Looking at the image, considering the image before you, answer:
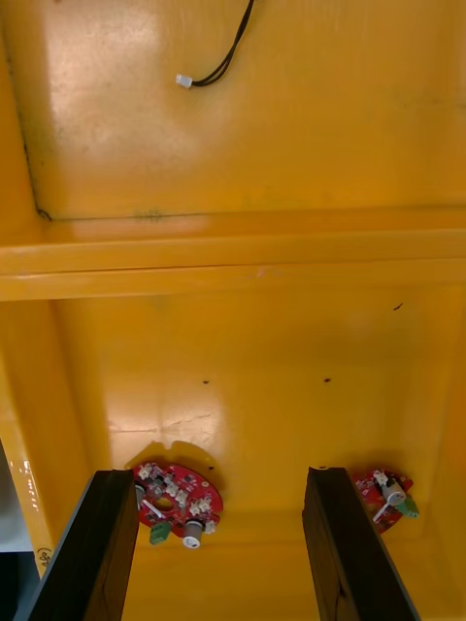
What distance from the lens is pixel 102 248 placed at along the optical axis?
19.8 centimetres

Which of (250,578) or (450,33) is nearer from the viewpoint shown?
(450,33)

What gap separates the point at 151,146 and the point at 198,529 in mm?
309

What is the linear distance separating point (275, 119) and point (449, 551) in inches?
14.45

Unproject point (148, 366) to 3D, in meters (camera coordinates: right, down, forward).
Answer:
(-0.058, 0.050, 0.294)

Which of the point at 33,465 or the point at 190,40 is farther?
the point at 33,465

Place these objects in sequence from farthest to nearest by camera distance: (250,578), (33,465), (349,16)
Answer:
(250,578) → (33,465) → (349,16)

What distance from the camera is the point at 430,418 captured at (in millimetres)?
309

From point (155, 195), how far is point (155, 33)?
9.3 centimetres

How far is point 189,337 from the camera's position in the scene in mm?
285

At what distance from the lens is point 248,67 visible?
0.23 metres

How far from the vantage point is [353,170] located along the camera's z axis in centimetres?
24.6

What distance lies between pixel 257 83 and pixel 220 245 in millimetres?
110

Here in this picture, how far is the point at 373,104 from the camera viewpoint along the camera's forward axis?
23.3cm

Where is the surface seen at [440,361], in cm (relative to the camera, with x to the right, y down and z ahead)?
(16.7, 4.6, 29.1)

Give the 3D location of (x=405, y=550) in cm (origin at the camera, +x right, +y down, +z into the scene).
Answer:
(16.8, 23.0, 34.8)

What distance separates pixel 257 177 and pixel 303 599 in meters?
0.34

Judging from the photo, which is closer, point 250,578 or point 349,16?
point 349,16

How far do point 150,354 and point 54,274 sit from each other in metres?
0.11

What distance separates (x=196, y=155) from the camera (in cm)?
24.4

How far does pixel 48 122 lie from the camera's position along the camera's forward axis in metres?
0.24

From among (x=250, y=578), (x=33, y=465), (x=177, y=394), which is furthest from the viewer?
(x=250, y=578)

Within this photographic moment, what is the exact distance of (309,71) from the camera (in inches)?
8.96
